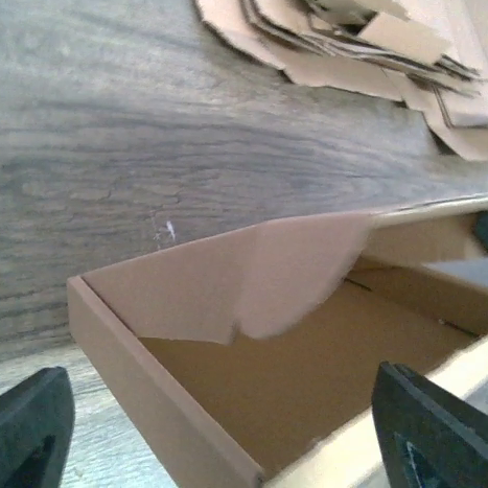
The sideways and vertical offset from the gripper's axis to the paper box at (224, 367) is 0.1 centimetres right and 6.9 centimetres down.
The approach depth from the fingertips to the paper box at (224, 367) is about 8.4 centimetres.
